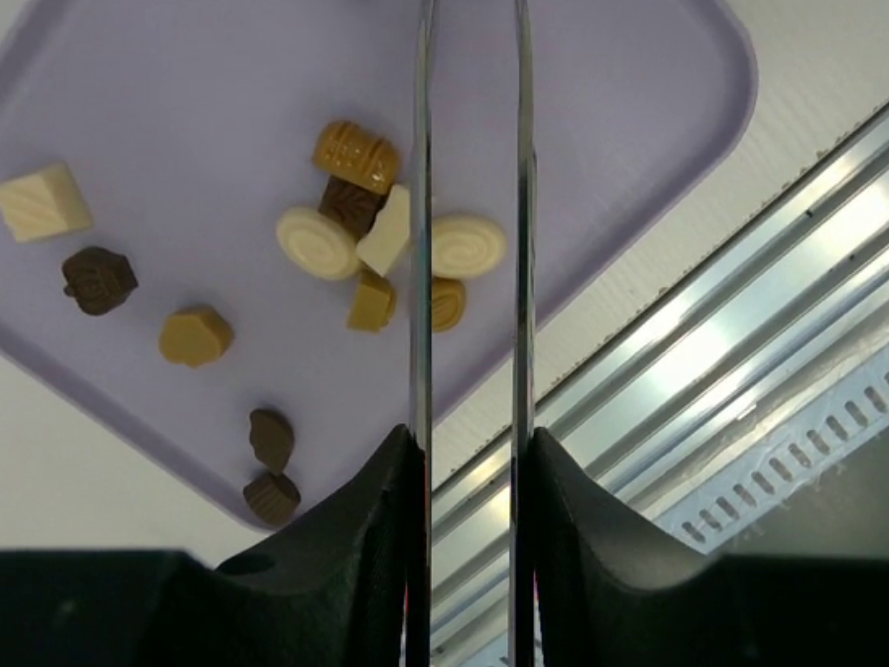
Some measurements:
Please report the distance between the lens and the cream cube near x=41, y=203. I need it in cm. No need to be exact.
about 25 centimeters
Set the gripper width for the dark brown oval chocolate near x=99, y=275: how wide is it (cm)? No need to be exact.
about 3 centimeters
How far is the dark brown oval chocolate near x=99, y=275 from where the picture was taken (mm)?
about 258 millimeters
